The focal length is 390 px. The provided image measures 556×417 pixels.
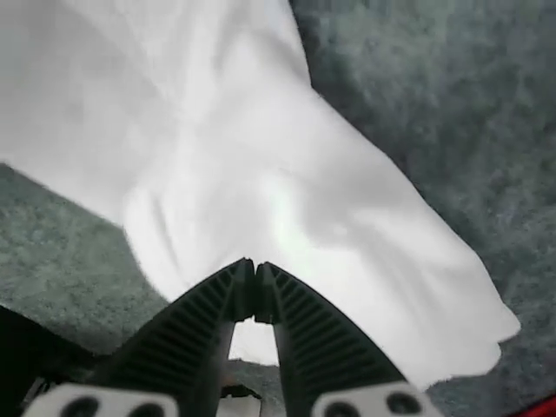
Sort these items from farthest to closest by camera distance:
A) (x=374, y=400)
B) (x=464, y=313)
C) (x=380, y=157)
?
1. (x=464, y=313)
2. (x=380, y=157)
3. (x=374, y=400)

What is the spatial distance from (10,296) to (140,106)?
0.158 metres

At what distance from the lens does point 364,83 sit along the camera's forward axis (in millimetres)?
131

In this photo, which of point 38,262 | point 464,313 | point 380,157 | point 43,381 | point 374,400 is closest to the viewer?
point 374,400

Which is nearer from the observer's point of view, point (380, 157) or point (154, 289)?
point (380, 157)

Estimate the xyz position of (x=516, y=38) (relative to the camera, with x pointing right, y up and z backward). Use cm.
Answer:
(7.0, 5.2, -11.9)

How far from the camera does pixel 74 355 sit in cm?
25.3

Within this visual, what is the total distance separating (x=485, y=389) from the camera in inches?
9.49

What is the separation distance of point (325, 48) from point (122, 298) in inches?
6.67

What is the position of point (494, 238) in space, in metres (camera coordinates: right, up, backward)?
(0.088, -0.012, -0.166)

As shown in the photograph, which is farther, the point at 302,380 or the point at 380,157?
the point at 380,157

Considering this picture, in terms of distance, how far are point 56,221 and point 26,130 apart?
0.048 metres

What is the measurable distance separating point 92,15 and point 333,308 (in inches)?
4.62

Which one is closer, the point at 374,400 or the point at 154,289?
the point at 374,400

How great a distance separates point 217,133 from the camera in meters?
0.148

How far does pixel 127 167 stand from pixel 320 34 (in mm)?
92

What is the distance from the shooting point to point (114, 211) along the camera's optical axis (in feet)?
0.574

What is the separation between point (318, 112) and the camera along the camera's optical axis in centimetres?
13.7

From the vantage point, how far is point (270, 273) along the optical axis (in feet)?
0.409

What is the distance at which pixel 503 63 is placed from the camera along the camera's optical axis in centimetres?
12.4

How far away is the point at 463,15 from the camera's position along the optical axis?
117 millimetres

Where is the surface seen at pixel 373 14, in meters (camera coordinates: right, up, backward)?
(0.026, 0.059, -0.119)

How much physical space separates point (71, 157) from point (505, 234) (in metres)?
0.181
